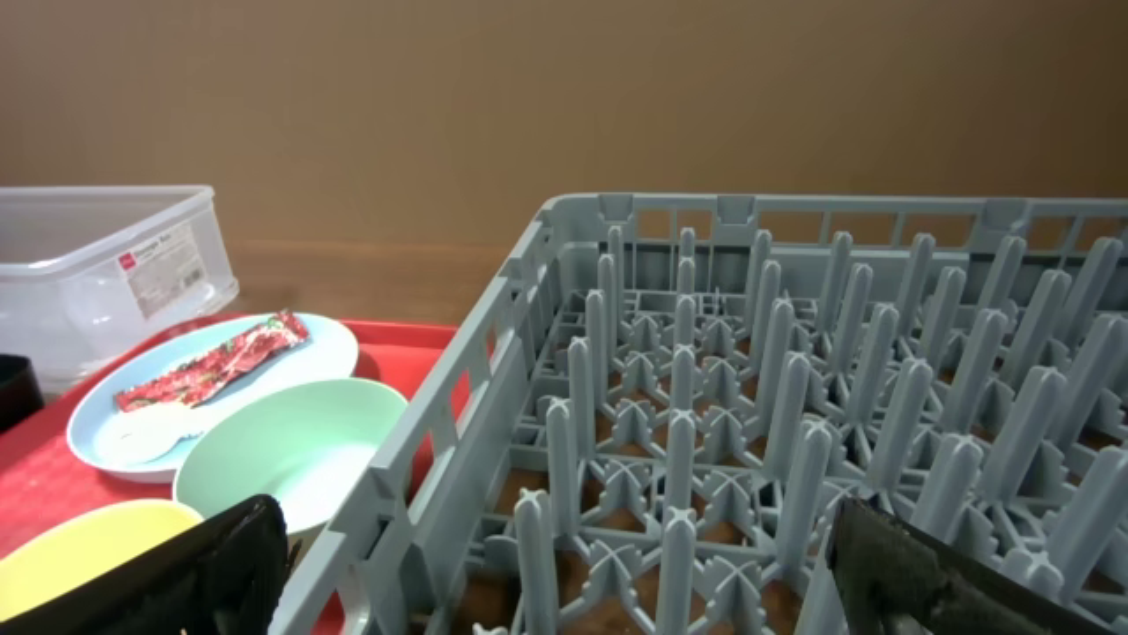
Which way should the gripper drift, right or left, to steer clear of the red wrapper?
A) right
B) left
A
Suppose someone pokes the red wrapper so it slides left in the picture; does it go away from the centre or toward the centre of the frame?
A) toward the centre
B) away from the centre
B
